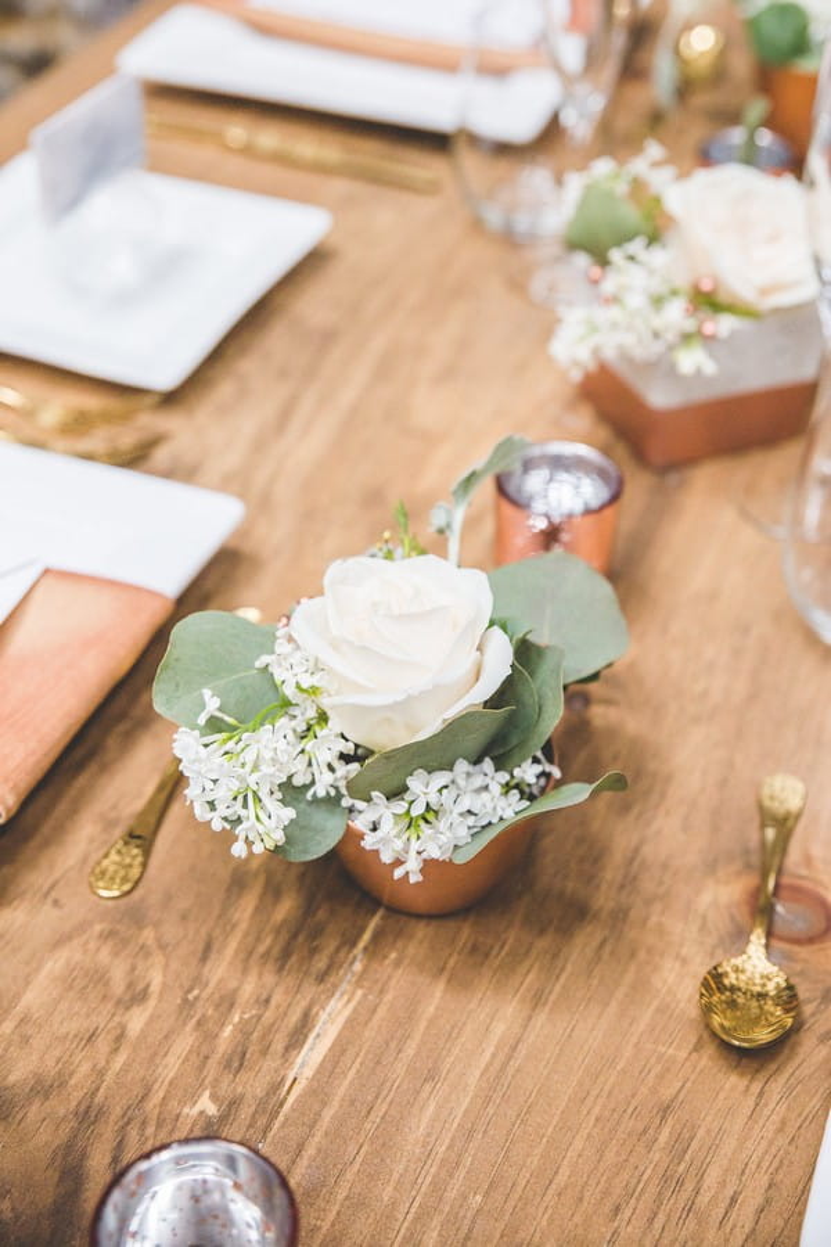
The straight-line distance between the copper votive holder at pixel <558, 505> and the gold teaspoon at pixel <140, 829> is 25.1 cm.
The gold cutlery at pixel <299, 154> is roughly 1.9 cm across.
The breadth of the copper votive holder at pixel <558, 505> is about 6.4 cm.
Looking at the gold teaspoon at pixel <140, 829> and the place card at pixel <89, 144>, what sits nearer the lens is the gold teaspoon.
